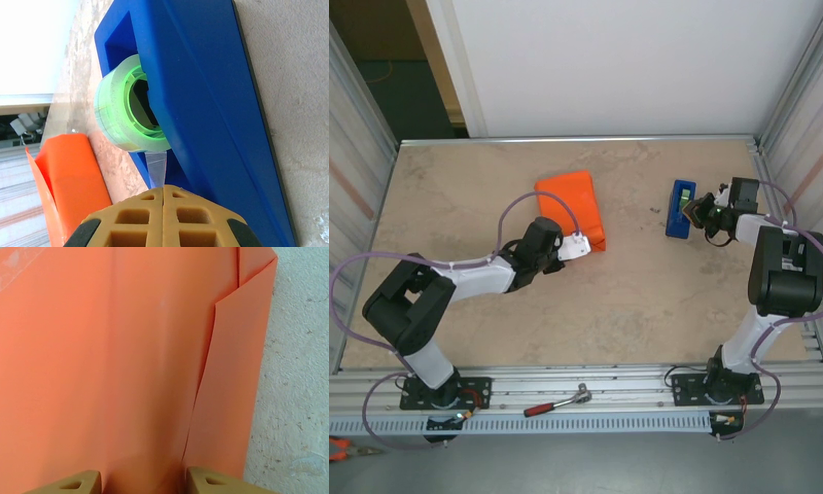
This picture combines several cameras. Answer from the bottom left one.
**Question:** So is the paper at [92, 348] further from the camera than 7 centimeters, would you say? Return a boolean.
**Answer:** True

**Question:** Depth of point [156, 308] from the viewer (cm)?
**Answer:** ~8.4 centimeters

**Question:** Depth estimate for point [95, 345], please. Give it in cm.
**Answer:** ~10.7 centimeters

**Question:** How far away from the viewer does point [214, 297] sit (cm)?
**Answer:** ~9.3 centimeters

